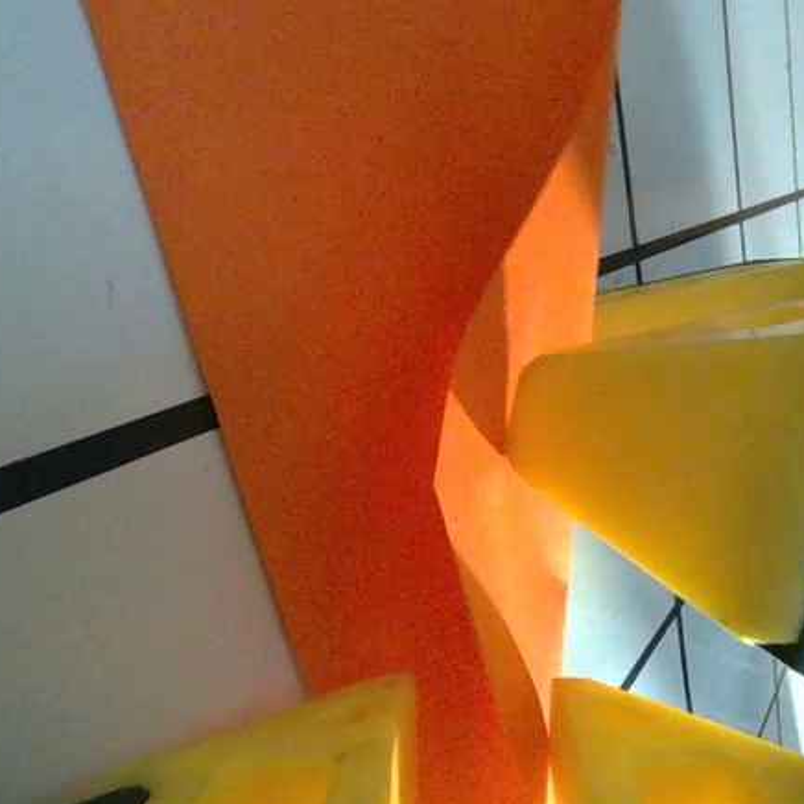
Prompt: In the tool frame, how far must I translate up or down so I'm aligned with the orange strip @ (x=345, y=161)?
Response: Go 63 millimeters up.

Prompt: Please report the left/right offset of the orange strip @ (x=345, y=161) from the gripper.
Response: 18 millimeters left or so.

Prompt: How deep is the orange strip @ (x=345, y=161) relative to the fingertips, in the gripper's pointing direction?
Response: Looks like 36 millimeters.

